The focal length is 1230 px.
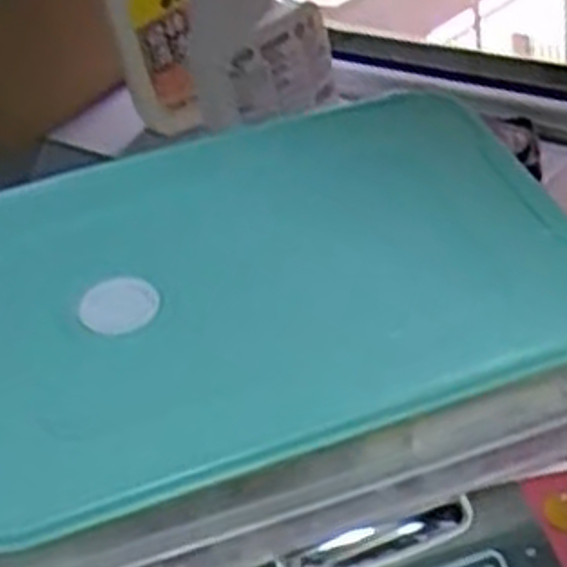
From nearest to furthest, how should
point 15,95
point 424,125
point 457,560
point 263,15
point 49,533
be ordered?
point 49,533
point 457,560
point 424,125
point 263,15
point 15,95

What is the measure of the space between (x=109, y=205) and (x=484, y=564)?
234 millimetres

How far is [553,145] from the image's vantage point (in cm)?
81.4

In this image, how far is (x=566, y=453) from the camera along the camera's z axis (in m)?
0.51

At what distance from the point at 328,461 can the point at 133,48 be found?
0.50 meters

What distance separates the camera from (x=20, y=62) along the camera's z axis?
0.93 meters

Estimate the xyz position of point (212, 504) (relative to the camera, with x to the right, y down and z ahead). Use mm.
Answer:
(-26, 82, 460)

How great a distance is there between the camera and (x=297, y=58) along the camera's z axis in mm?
859

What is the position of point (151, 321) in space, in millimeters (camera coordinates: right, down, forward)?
(-55, 16, 516)

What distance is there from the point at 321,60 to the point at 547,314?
42.2cm

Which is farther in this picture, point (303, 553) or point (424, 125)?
point (424, 125)

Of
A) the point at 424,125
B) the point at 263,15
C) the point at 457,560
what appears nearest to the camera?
the point at 457,560

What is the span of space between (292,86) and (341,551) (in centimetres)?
43.6

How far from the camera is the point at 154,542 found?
0.46 metres

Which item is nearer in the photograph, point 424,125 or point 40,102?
point 424,125

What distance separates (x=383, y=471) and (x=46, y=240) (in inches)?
7.30

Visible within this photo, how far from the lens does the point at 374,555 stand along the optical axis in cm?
49.9

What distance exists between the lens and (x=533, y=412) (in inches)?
19.24

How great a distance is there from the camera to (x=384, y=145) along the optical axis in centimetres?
58.3

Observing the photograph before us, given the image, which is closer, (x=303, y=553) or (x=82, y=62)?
(x=303, y=553)

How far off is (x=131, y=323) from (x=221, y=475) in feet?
0.29

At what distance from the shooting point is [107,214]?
0.57m

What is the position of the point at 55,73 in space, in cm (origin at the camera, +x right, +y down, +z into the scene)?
(-17.4, -16.0, 95.4)
